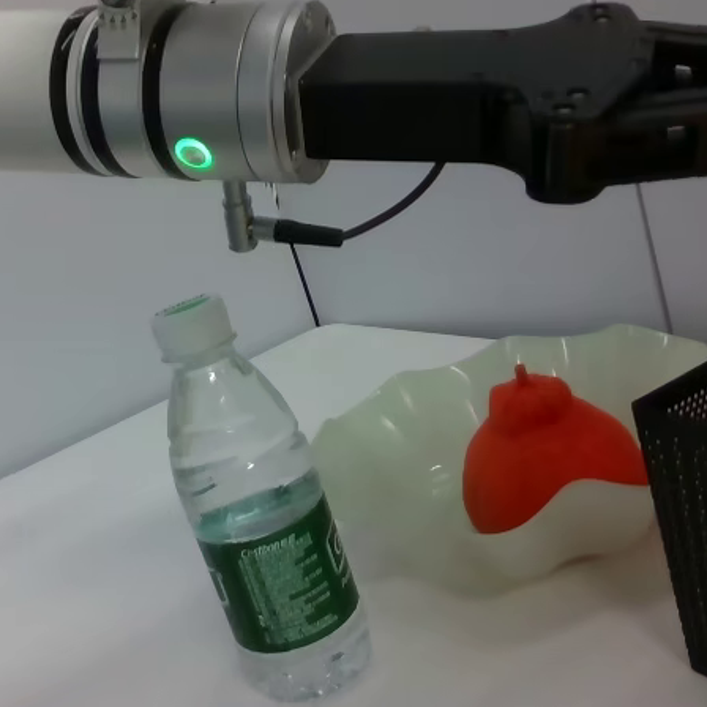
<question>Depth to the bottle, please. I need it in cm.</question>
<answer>Approx. 38.3 cm.</answer>
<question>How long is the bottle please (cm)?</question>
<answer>Approx. 17.8 cm.</answer>
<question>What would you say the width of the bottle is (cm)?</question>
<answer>Approx. 5.6 cm.</answer>
